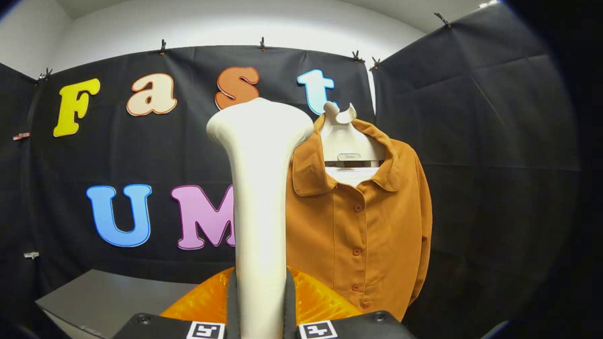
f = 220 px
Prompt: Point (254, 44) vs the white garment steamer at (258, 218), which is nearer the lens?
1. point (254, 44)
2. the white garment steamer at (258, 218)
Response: 2

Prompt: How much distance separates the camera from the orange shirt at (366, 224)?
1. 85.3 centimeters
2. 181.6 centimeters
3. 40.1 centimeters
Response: 3

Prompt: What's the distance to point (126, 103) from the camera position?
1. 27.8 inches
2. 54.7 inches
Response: 1

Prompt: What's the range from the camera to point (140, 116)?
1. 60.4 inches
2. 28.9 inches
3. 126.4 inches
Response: 2

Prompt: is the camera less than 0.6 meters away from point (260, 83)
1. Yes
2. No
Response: 2

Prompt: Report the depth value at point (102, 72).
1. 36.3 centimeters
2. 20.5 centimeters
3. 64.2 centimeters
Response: 3

